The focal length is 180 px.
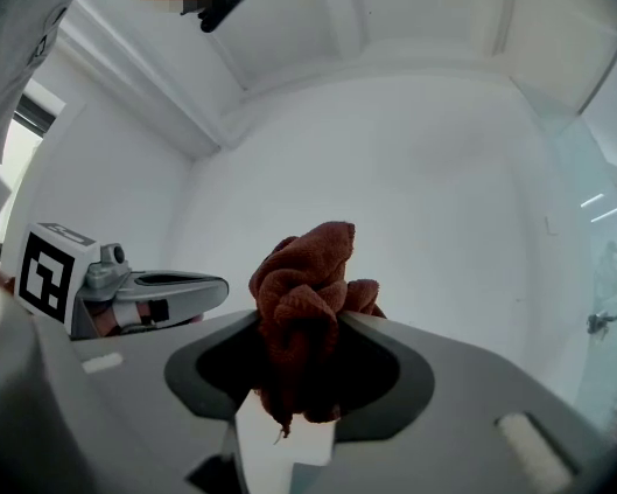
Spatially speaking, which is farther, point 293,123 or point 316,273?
point 293,123

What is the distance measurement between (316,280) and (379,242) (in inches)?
25.65

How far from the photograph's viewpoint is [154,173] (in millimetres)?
983

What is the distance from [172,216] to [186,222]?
21.9 cm

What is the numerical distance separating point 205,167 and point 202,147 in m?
0.166

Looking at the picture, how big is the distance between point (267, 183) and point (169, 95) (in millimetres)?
799

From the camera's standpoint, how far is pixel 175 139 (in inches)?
39.61

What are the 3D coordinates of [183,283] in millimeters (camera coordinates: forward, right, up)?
(122, -98, -31)

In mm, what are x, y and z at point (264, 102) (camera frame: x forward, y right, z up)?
(1181, -373, 1221)

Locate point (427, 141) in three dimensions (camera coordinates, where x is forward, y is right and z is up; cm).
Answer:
(69.8, 60.5, 51.1)

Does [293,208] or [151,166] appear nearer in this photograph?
[293,208]

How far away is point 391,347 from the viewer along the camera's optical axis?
6.7 centimetres

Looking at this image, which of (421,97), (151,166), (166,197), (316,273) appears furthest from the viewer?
(166,197)

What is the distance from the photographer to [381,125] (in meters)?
0.792

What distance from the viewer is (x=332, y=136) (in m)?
0.870

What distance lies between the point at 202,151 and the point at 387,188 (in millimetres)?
1394

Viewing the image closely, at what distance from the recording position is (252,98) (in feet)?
4.180

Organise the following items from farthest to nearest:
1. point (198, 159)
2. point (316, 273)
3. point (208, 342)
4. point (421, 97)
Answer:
point (198, 159)
point (421, 97)
point (316, 273)
point (208, 342)

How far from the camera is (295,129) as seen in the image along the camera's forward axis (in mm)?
970

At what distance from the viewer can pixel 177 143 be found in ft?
3.434

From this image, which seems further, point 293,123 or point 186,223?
point 186,223

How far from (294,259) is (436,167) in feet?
2.948

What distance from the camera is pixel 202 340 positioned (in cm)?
6.6
